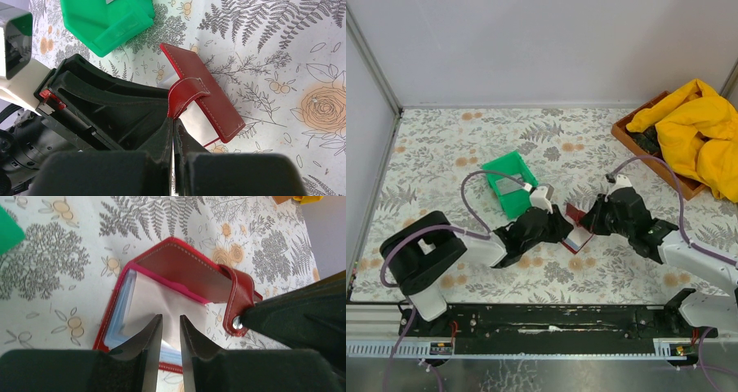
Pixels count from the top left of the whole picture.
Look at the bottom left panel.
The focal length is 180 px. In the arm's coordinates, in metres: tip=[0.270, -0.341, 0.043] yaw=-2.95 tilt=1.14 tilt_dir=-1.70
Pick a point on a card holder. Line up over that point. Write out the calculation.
Card holder: pixel (183, 274)
Where the gripper would land: (163, 318)
Error right in the image ≈ 0.000 m
Error up in the image ≈ 0.035 m
Image right, in the arm's axes = (cos(yaw), sin(yaw)) = (cos(-2.95), sin(-2.95)) = (-0.982, -0.190)
Image up, in the arm's axes = (-sin(yaw), cos(yaw)) = (0.190, -0.982)
Move = error right · image right + error up · image up = 0.000 · (-0.982, -0.190) + 0.035 · (0.190, -0.982) = (0.007, -0.034) m
New position = tip + move = (0.270, -0.341) + (0.007, -0.034) = (0.277, -0.375) m
Length of the move = √(0.007² + (-0.034)²) = 0.035 m
Lined up before moving (within 0.02 m)? 0.035 ≥ 0.02, so no
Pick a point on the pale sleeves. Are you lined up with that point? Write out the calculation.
Pale sleeves: pixel (122, 306)
Where the gripper would land: (163, 318)
Error right in the image ≈ -0.037 m
Error up in the image ≈ 0.009 m
Image right, in the arm's axes = (cos(yaw), sin(yaw)) = (cos(-2.95), sin(-2.95)) = (-0.982, -0.190)
Image up, in the arm's axes = (-sin(yaw), cos(yaw)) = (0.190, -0.982)
Move = error right · image right + error up · image up = -0.037 · (-0.982, -0.190) + 0.009 · (0.190, -0.982) = (0.038, -0.002) m
New position = tip + move = (0.270, -0.341) + (0.038, -0.002) = (0.308, -0.343) m
Length of the move = √(0.038² + (-0.002)²) = 0.038 m
Lined up (within 0.02 m)? 0.038 ≥ 0.02, so no
